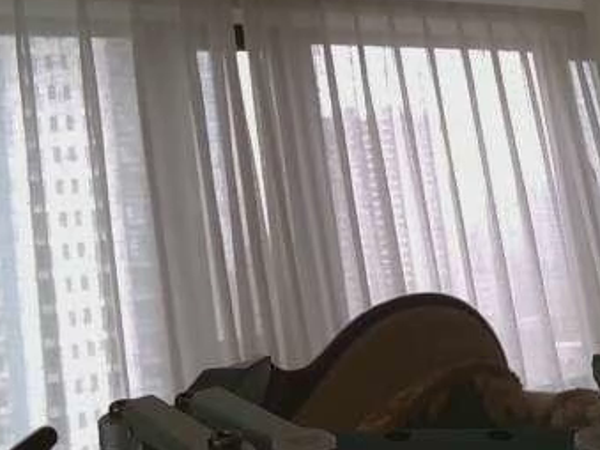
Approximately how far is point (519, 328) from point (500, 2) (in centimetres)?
142.4

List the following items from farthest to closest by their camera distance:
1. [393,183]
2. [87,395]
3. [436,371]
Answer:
[393,183]
[87,395]
[436,371]

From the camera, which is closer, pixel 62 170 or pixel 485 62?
pixel 62 170

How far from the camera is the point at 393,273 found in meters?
2.816

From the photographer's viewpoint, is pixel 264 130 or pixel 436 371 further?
pixel 264 130

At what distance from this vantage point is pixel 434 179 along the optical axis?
9.678 feet

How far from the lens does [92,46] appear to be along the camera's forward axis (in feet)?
8.387

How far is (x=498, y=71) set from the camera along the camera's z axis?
3161 millimetres

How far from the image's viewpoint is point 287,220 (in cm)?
270.5

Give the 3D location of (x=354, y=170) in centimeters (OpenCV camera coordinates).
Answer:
(22.9, -22.2, 284.0)

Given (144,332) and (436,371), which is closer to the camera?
(436,371)

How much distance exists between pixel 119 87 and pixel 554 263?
197.8cm

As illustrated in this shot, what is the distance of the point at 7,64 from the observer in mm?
2457

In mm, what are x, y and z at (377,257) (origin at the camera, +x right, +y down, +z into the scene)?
(318, 130, 2805)

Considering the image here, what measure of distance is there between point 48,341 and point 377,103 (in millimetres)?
1536

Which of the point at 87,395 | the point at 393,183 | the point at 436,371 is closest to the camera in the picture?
the point at 436,371

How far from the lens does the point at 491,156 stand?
3057mm

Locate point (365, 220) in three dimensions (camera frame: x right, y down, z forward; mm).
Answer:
(269, -20, 2816)

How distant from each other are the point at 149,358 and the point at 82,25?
3.864ft

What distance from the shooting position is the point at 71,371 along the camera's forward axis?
7.745ft

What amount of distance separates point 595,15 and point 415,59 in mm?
780

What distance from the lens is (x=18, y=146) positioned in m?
2.424

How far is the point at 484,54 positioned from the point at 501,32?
0.559 feet
